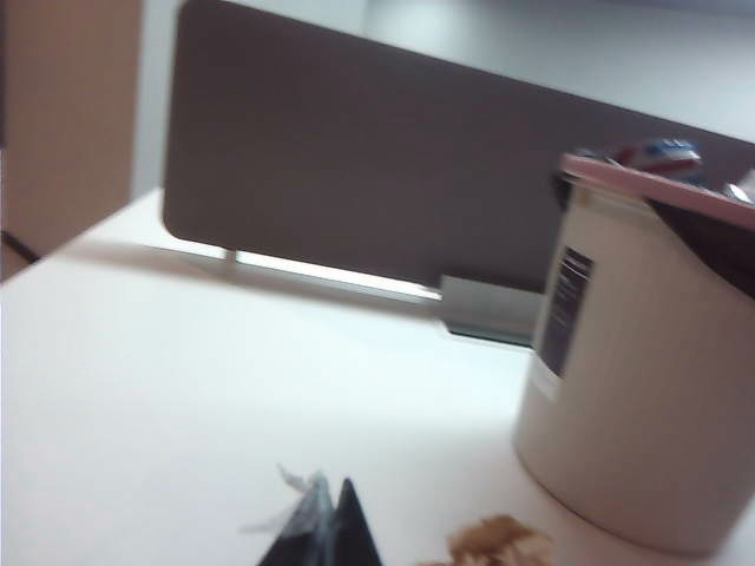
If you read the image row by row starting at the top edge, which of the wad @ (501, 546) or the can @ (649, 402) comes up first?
The can.
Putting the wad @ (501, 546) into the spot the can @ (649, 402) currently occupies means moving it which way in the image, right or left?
Right.
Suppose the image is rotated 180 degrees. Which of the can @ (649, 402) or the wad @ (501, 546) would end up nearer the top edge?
The wad.
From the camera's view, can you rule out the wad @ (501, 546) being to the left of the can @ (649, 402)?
No.
